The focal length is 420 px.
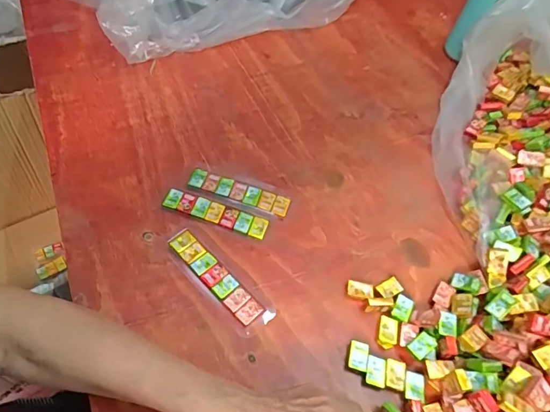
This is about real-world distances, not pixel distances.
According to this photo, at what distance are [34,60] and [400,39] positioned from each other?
0.583m

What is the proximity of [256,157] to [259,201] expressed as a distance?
75 millimetres

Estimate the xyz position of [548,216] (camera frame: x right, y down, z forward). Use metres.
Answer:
(0.290, 0.012, 0.507)

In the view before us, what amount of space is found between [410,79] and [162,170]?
40.2 cm

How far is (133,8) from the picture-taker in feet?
1.802

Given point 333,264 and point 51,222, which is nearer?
point 333,264

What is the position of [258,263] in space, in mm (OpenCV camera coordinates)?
(-19, 62, 452)

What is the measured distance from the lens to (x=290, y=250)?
465 mm

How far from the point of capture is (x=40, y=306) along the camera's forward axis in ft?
0.980

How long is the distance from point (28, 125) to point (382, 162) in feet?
1.923

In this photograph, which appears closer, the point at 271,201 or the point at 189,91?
the point at 271,201

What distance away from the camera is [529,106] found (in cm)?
61.9

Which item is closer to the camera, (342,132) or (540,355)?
(540,355)

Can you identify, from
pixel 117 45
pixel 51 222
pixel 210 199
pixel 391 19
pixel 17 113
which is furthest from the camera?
pixel 51 222

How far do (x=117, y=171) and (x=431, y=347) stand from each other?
1.248 feet

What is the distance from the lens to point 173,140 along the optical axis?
0.540 metres

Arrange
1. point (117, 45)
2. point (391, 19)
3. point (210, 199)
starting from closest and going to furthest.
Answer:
point (210, 199) → point (117, 45) → point (391, 19)

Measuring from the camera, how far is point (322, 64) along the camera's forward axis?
670 millimetres

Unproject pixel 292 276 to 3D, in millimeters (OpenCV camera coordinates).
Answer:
(16, 74, 448)

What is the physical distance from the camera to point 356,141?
0.580 m

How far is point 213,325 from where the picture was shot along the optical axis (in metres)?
0.399

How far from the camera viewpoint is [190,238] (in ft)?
1.466

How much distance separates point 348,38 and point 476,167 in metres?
0.303
